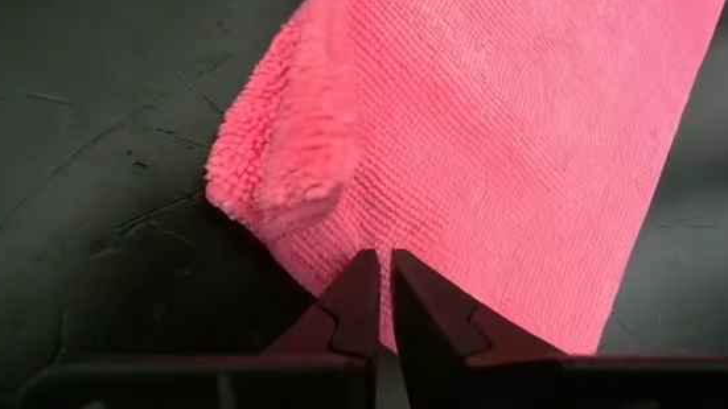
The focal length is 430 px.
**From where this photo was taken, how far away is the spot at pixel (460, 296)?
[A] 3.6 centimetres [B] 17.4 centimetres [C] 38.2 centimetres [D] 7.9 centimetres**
D

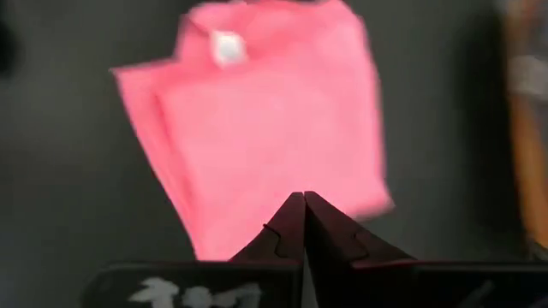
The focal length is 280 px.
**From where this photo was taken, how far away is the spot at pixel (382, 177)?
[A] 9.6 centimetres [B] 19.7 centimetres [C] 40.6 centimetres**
B

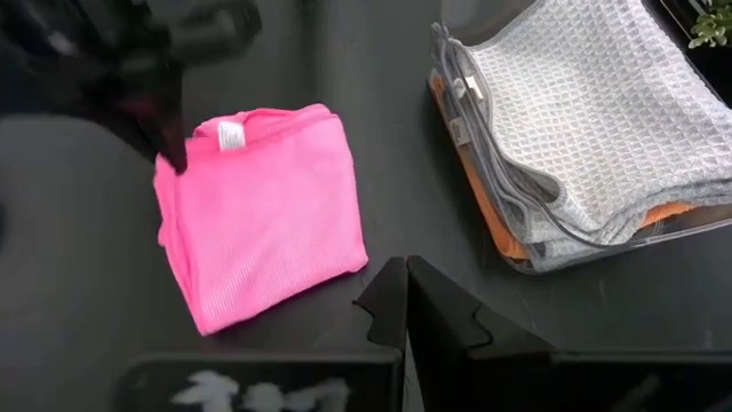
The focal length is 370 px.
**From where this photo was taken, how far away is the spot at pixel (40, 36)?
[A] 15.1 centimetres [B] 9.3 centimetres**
A

